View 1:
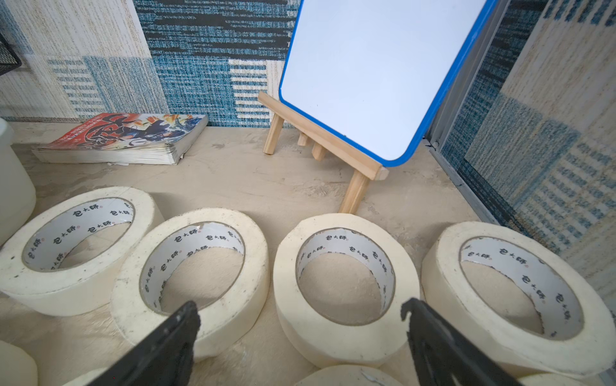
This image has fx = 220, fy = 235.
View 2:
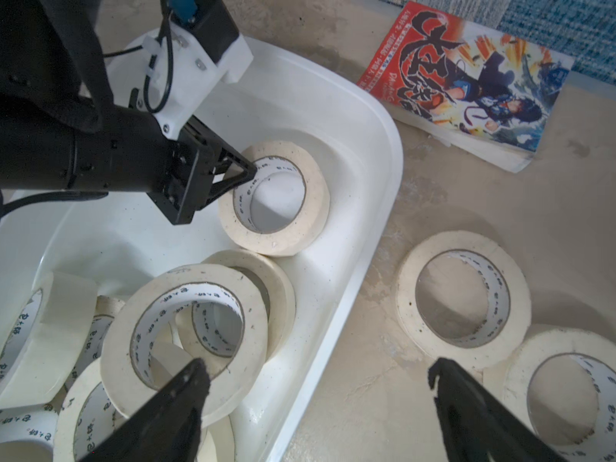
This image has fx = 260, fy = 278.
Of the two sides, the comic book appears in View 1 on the left.
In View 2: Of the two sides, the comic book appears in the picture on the right.
